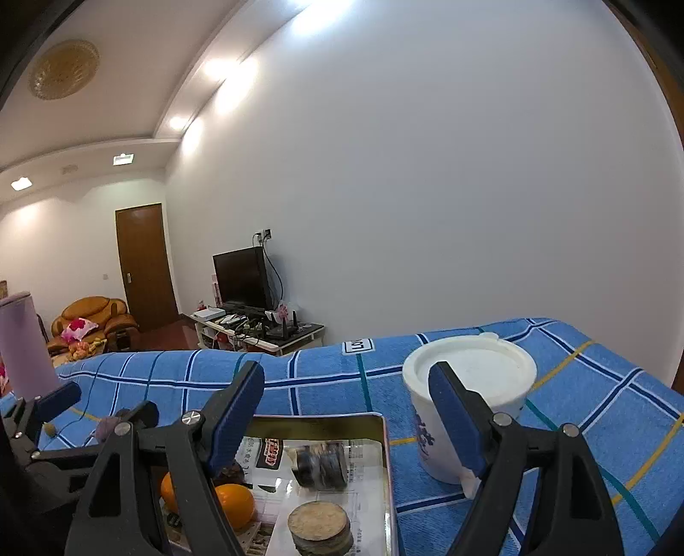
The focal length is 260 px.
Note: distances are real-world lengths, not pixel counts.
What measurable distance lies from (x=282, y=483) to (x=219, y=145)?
8.942ft

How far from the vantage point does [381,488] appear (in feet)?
0.546

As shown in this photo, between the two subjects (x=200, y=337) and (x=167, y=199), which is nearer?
(x=200, y=337)

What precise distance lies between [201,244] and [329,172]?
2076 mm

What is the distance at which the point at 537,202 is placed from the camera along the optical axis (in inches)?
29.40

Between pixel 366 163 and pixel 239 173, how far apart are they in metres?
1.267

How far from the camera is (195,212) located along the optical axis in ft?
8.665

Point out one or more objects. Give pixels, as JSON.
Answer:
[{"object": "white mug", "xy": [470, 385]}]

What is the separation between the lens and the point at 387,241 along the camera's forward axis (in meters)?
1.221

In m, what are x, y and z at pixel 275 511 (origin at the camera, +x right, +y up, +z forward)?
(-0.054, -0.169, 0.148)

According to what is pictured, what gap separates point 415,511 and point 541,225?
40.12 inches

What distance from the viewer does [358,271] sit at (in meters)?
1.371

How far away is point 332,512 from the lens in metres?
0.120

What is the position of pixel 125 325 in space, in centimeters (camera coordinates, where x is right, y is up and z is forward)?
(-272.8, -38.1, 241.9)

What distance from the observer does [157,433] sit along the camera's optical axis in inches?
2.50

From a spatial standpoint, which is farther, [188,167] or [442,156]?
[188,167]

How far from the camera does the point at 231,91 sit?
5.803 feet

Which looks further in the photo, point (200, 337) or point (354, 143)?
point (200, 337)
